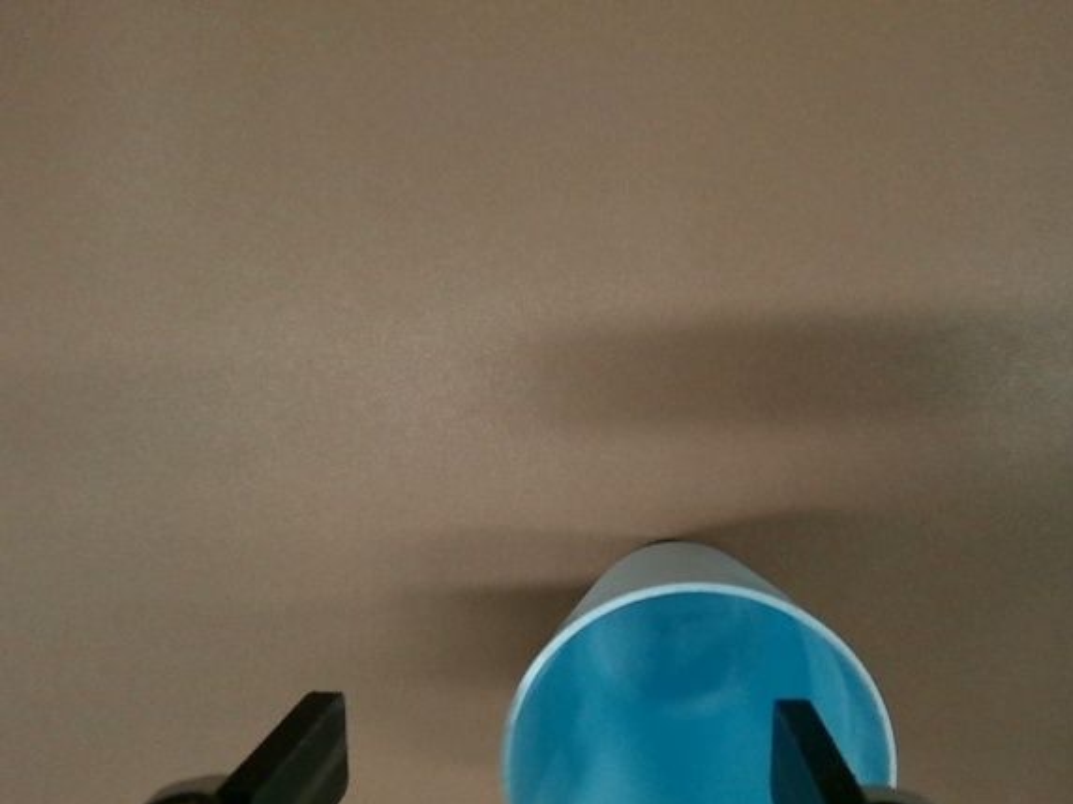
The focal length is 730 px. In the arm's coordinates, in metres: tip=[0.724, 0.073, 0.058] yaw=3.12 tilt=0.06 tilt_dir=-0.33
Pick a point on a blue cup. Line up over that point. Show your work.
Blue cup: pixel (634, 767)
Where the gripper would land: (574, 678)
Offset right in the picture ≈ 0.016 m
Offset up in the picture ≈ -0.024 m
Picture right, in the arm's axes = (cos(yaw), sin(yaw)) = (cos(3.12), sin(3.12)) = (-1.000, 0.022)
Picture up, in the arm's axes = (-sin(yaw), cos(yaw)) = (-0.022, -1.000)
Move = offset right × picture right + offset up × picture up = 0.016 × (-1.000, 0.022) + (-0.024) × (-0.022, -1.000) = (-0.015, 0.024) m
Goal = tip + move = (0.724, 0.073) + (-0.015, 0.024) = (0.709, 0.097) m
Distance to move = √((-0.015)² + 0.024²) = 0.028 m
Lined up already (within 0.02 m)? 0.028 ≥ 0.02, so no
